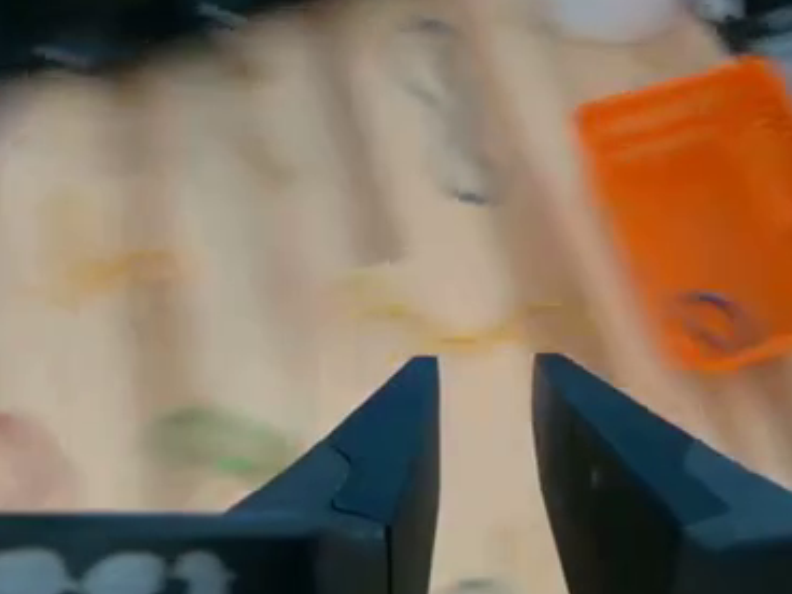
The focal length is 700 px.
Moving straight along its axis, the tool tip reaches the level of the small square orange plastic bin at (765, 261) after 0.25 metres.
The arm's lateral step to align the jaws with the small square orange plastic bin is 0.17 metres right.
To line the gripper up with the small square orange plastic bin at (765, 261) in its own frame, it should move 0.17 metres right and 0.07 metres down.
